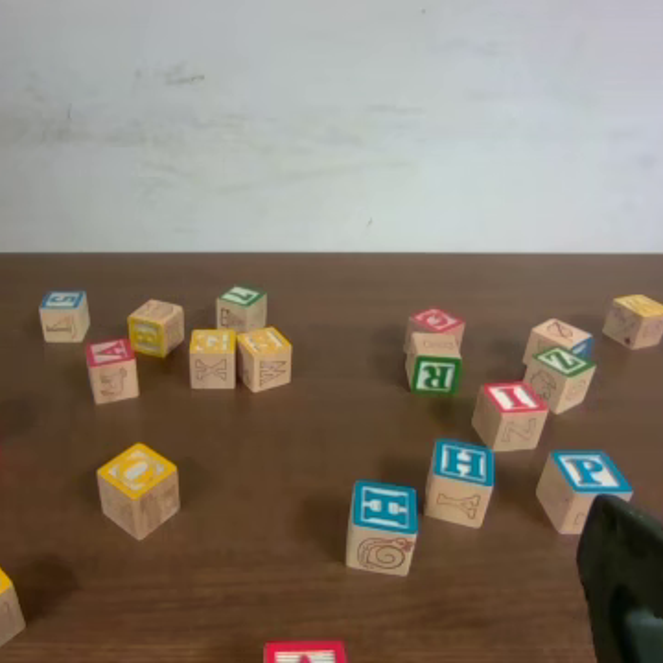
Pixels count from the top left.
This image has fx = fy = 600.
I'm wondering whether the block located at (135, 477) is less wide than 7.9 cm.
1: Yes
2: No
1: Yes
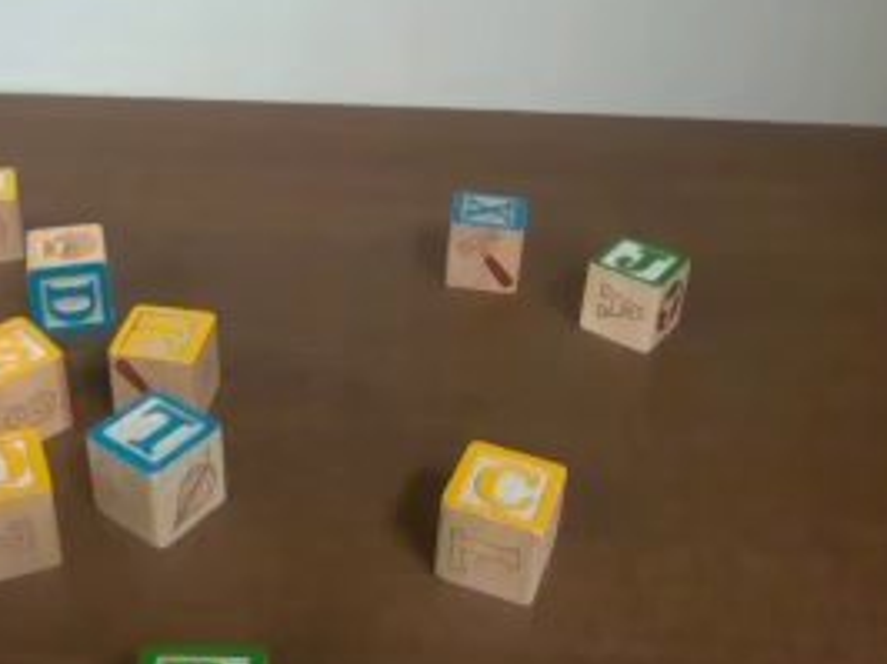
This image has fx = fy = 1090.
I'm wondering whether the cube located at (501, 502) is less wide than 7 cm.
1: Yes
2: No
1: Yes
